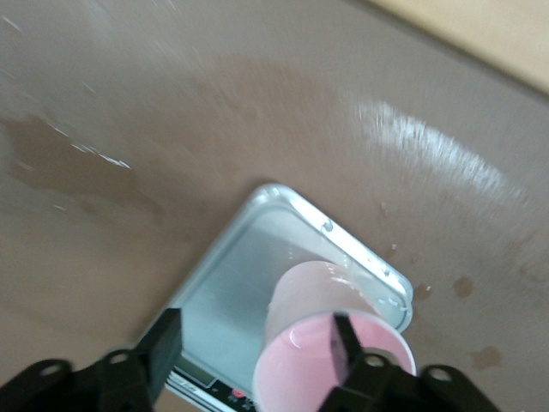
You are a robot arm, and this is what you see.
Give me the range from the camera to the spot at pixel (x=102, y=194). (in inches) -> 10.1
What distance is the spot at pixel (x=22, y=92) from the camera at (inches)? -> 9.3
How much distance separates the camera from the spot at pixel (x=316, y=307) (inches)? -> 6.1
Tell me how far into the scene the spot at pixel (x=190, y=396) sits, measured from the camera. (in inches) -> 11.3
